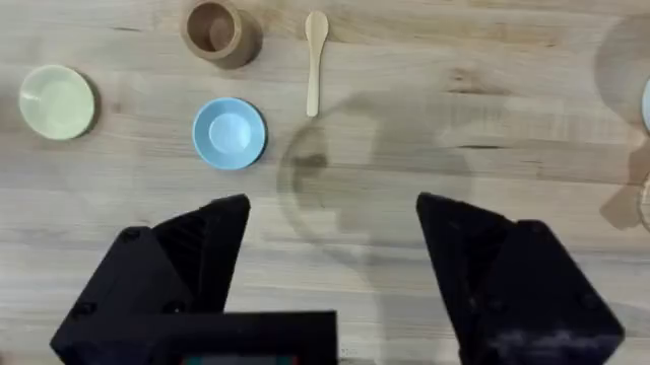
* **the surface at (323, 202) distance from viewpoint (inches):** 16.6
* **the surface at (313, 204) camera range (inches):** 16.7
* **measured depth of the surface at (166, 45) (inches):** 15.7
* **sensor-to-surface at (333, 33) distance (inches):** 15.7
* **est. distance the surface at (71, 189) to the surface at (333, 121) (inches):** 12.0
* **lens-to-surface at (7, 161) distance (inches):** 16.3
* **the surface at (71, 189) depth (from camera) (inches):** 16.5
